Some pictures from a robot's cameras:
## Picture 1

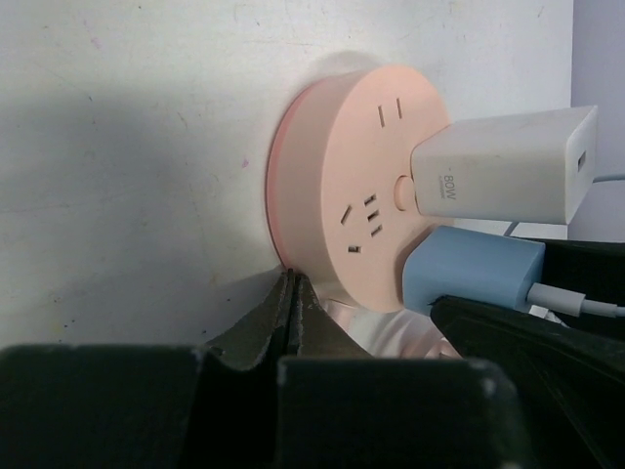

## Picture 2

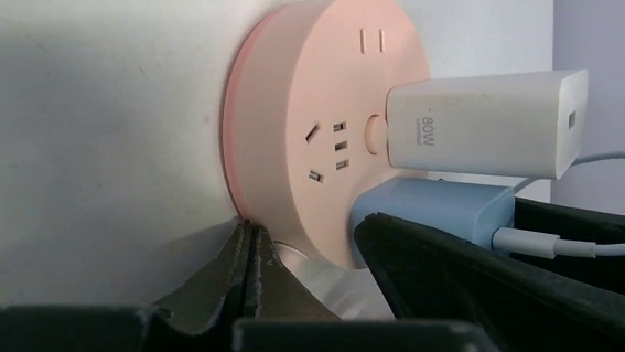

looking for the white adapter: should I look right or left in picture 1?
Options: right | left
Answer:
right
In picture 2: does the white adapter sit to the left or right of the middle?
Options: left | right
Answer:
right
